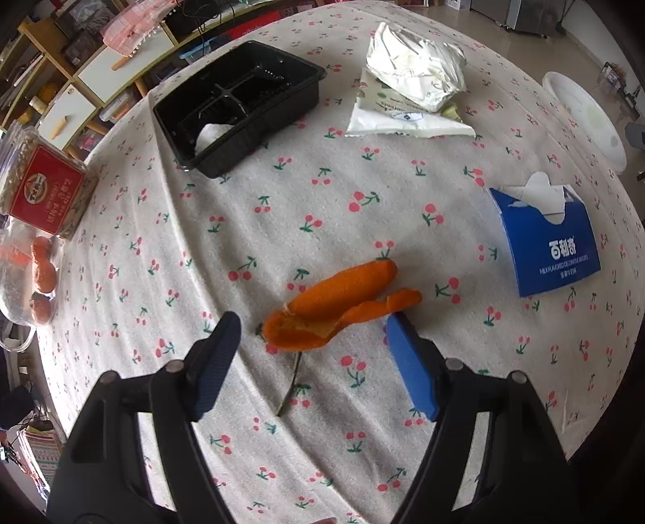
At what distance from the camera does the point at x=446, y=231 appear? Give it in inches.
5 inches.
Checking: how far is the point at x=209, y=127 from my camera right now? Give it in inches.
6 inches.
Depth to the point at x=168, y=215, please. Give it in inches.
6 inches.
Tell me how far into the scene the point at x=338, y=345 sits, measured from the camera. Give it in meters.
0.12 meters.
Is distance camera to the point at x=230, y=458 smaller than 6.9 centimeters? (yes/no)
No.
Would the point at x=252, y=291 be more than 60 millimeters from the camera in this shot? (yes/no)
Yes.
